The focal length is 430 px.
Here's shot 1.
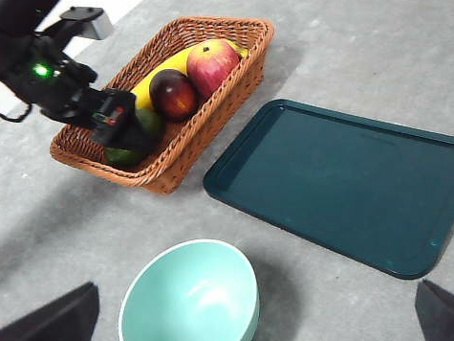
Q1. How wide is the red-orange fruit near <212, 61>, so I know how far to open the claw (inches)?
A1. Roughly 2.6 inches

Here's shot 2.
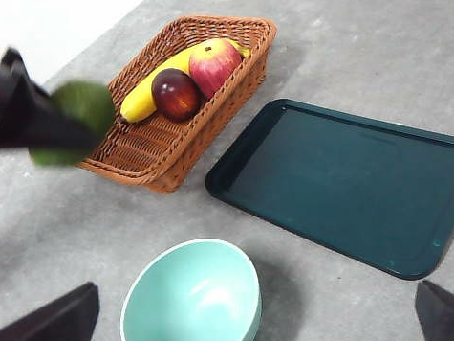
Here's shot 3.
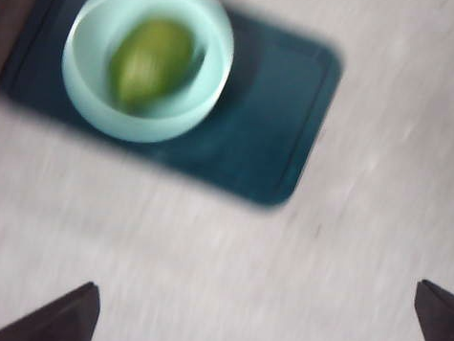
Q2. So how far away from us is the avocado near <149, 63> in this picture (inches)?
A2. Roughly 13.0 inches

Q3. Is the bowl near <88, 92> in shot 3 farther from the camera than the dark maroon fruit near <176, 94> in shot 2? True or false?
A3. False

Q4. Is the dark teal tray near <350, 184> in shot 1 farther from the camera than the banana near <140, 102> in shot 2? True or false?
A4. False

